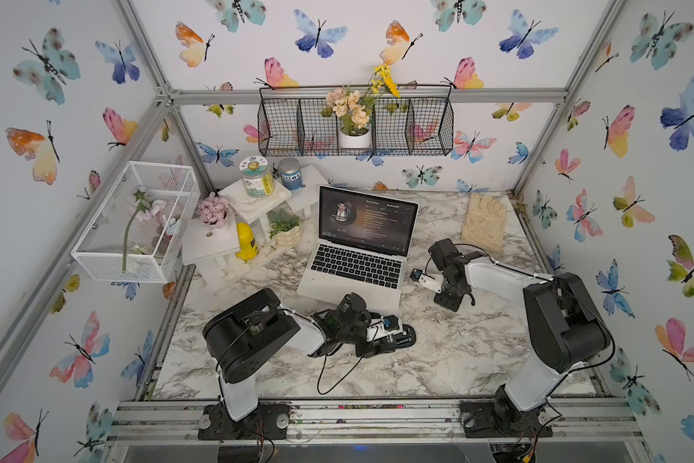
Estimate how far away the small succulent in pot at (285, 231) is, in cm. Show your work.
Endpoints: (268, 231), (302, 231)
True size ≈ 10.5 cm
Size in the image = 302 - 268 = 34 px
Focal length ≈ 320 px
Depth = focal length * true size / size in the image = 320 * 10.5 / 34 = 98.8 cm
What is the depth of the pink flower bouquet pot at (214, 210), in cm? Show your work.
Endpoints: (203, 222), (226, 199)
True size ≈ 8.2 cm
Size in the image = sqrt((226 - 203)^2 + (222 - 199)^2) = 33 px
Depth = focal length * true size / size in the image = 320 * 8.2 / 33 = 79.5 cm
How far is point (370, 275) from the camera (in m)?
0.996
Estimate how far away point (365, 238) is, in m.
1.037
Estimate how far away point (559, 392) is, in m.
0.801
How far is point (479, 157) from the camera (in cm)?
114.9
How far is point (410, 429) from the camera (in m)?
0.743
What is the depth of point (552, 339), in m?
0.473
